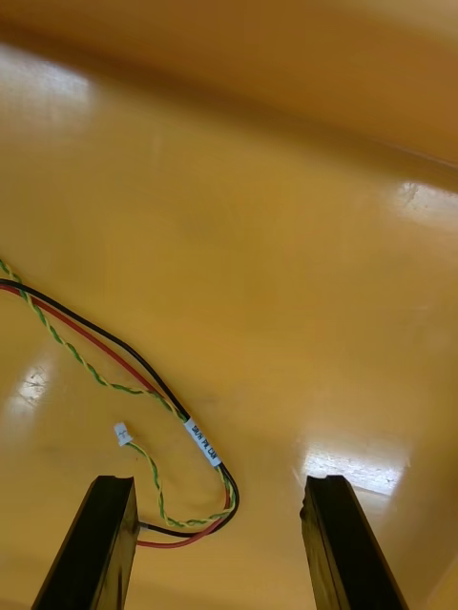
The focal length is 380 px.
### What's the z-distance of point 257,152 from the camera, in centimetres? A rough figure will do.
12 centimetres.

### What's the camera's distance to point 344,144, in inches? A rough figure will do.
The camera is 5 inches from point 344,144.

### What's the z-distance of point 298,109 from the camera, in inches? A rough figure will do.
It's 4 inches away.

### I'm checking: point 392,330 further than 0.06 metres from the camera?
Yes.

